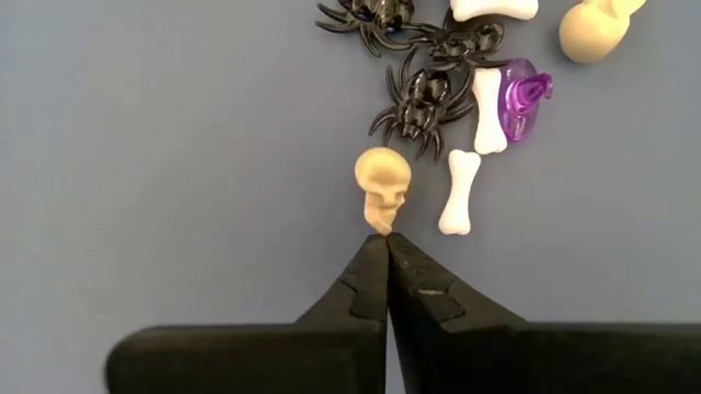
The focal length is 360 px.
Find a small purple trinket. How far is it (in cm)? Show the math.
Position in the image: (527, 85)
Opposite edges: (522, 138), (528, 60)
Apparent size = √((528 − 522)² + (138 − 60)²) = 78 px
Real size ≈ 2.3 cm
Depth = focal length × real size ÷ apparent size = 360 × 2.3 ÷ 78 = 10.6 cm
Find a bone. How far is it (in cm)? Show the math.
Position in the image: (463, 160)
Opposite edges: (453, 234), (465, 152)
Apparent size = √((465 − 453)² + (234 − 152)²) = 83 px
Real size ≈ 2.4 cm
Depth = focal length × real size ÷ apparent size = 360 × 2.4 ÷ 83 = 10.4 cm
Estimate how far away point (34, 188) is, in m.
0.117
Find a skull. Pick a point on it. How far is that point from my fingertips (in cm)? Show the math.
Where the fingertips would meet: at (384, 259), depth ≈ 10.9 cm
Skull: at (383, 170), depth ≈ 9.6 cm
Ahead = object depth − fingertip depth = 9.6 − 10.9 = -1.3 cm
Right of the fingertips ≈ -0.1 cm
Down from the fingertips ≈ -2.6 cm
Total distance = √(ahead² + right² + down²) = √((-1.3)² + (-0.1)² + (-2.6)²) = 2.9 cm
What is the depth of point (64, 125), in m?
0.116
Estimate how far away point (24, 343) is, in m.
0.118
